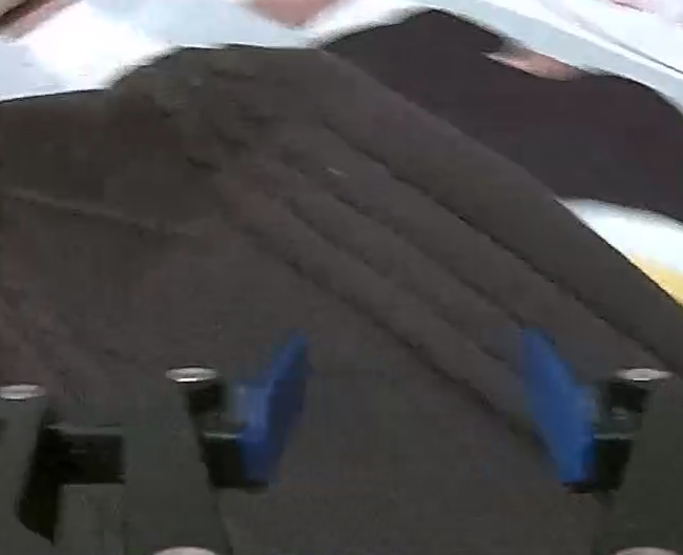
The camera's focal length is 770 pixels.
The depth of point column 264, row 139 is 395 millimeters.
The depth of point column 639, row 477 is 73 millimeters.
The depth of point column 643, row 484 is 72 millimeters.
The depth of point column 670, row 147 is 401 millimeters.
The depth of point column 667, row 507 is 67 millimeters.
